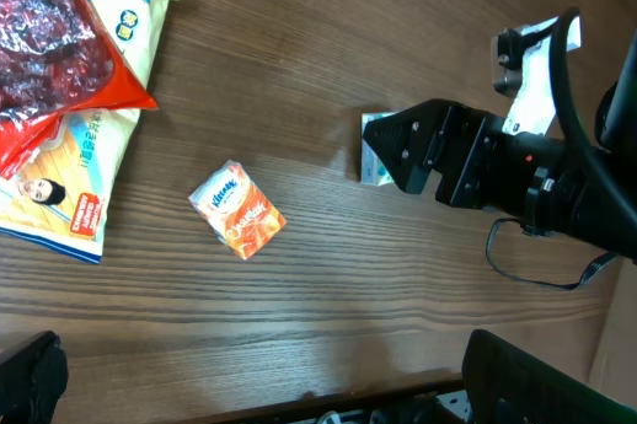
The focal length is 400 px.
If you numbered the orange Kleenex pack @ (230, 202) and the red pouch @ (16, 43) from right to left, which would get number 1: the red pouch @ (16, 43) or the orange Kleenex pack @ (230, 202)? Return JSON.

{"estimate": "the orange Kleenex pack"}

Trimming the picture strip by strip from its bottom, does the red pouch @ (16, 43) survive longer than the orange Kleenex pack @ (230, 202)? Return JSON.

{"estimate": "yes"}

Moving straight from the camera at a steady speed, which of the red pouch @ (16, 43) or the orange Kleenex pack @ (230, 202) would be reached sooner? Return JSON.

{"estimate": "the red pouch"}

Would the orange Kleenex pack @ (230, 202) need a longer hook than the red pouch @ (16, 43) to pull it in to the camera? Return JSON.

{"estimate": "yes"}

Going sideways from the left border of the picture to the red pouch @ (16, 43), would the path cross the orange Kleenex pack @ (230, 202)'s horizontal position? Return JSON.

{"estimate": "no"}

